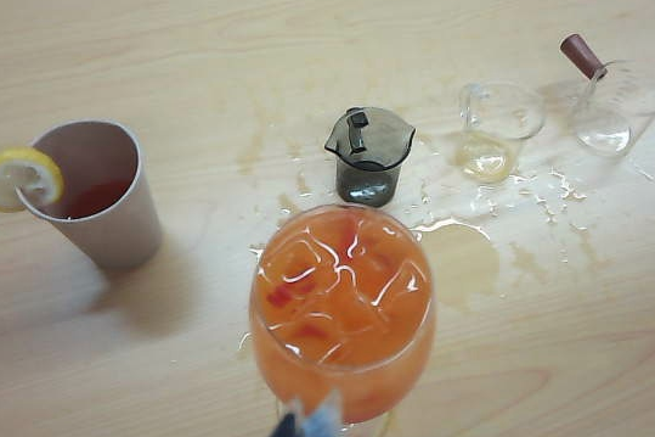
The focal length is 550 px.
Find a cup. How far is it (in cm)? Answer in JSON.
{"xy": [105, 213], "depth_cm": 32.7}
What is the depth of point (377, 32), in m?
0.546
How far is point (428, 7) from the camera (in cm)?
56.8
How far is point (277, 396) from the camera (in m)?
0.212
